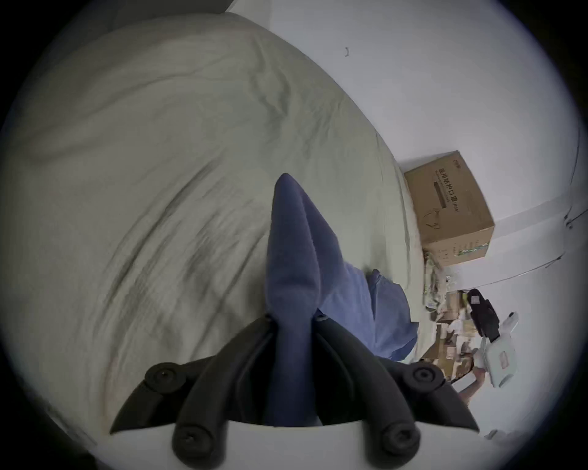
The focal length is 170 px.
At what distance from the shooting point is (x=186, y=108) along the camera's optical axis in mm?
133

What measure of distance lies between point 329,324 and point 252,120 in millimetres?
238

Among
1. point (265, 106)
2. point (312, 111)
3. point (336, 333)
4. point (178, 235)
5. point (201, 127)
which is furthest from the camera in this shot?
point (312, 111)

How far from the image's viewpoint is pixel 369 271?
0.976ft

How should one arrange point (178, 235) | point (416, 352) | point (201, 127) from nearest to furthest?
point (178, 235)
point (201, 127)
point (416, 352)

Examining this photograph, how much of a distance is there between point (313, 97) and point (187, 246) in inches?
17.95

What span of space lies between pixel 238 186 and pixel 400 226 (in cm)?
57.4

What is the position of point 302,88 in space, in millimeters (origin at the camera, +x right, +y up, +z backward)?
(20, 363, -329)

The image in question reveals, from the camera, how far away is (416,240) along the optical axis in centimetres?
72.8

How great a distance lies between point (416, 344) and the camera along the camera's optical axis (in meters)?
0.472

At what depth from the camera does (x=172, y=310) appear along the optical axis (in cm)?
10.0

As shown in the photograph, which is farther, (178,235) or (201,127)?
(201,127)

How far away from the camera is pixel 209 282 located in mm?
125

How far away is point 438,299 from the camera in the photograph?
0.714 metres

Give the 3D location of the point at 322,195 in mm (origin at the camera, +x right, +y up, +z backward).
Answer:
(41, 60, -251)

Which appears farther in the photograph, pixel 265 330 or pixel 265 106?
pixel 265 106

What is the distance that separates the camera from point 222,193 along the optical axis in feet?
0.487

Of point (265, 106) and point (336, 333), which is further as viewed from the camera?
point (265, 106)

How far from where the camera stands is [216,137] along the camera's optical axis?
154 mm

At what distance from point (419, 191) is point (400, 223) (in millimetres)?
676

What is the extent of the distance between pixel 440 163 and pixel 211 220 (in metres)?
1.404

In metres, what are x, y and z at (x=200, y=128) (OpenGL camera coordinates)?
(-0.098, 0.112, -0.142)

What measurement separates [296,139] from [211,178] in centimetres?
16.3
